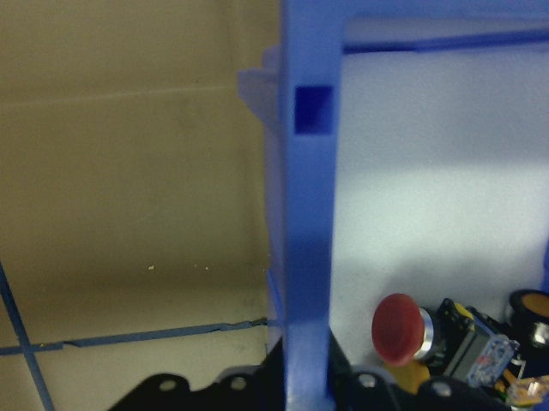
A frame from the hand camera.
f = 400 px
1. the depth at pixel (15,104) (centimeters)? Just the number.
31.1
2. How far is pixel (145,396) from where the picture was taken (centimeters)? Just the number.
10.4
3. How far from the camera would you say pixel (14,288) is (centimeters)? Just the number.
36.3
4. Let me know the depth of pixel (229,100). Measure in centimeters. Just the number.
32.4
